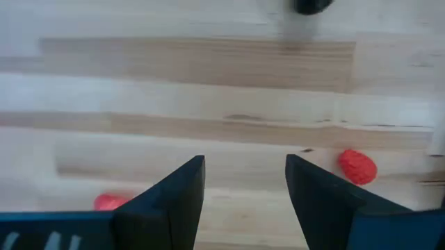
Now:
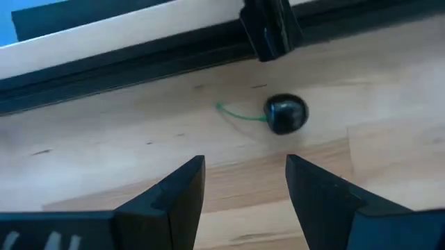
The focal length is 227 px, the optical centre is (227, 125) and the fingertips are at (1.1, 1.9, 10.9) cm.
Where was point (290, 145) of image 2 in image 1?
[303, 35]
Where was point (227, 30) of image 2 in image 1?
out of view
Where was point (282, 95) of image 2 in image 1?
out of view
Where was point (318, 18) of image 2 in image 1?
out of view
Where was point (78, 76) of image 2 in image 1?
out of view
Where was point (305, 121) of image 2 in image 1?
[329, 3]
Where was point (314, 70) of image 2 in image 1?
out of view
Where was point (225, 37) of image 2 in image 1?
out of view
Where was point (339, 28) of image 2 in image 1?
out of view
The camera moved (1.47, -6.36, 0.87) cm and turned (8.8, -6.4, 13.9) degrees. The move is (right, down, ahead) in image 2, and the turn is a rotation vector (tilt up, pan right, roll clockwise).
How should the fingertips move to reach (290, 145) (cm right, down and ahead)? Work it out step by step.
In image 1: (303, 35)
Lens distortion: small
Corrected for the turn = (303, 35) rotated by (-8.8, 6.4, -13.9) degrees = (307, 52)
Parallax in y = 52 - 145 = -93 px
Pixels from centre = 52 - 125 = -73 px
Depth = (focal length * move down - pixels from centre * move ahead) / parallax = (227 * (-6.36) - (-73) * 0.87) / (-93) = (-1443.72 - (-63.51)) / (-93) = -1380.21 / (-93) = 14.8 cm
Right of the camera = (x - centre x) * depth / focal length = (290 - 227) * 14.8 / 227 = 4.1 cm
Down from the camera = (y - centre y) * depth / focal length = (145 - 125) * 14.8 / 227 = 1.3 cm
From the fingertips = (right, down, depth) - fingertips = (4.1, 1.3, 14.8) - (1.1, 1.9, 10.9) = (3.0, -0.6, 3.9) cm
Would closing now pinch that exact spot? no
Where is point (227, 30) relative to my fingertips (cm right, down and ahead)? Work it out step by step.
In image 1: out of view, so can't triangulate
Depth by eye: about 12.0 cm
Right of the camera = (x - centre x) * depth / focal length = (227 - 227) * 12.0 / 227 = 0.0 cm
Down from the camera = (y - centre y) * depth / focal length = (30 - 125) * 12.0 / 227 = -5.0 cm
From the fingertips = (right, down, depth) - fingertips = (0.0, -5.0, 12.0) - (1.1, 1.9, 10.9) = (-1.1, -6.9, 1.1) cm
Would closing now pinch that exact spot? no
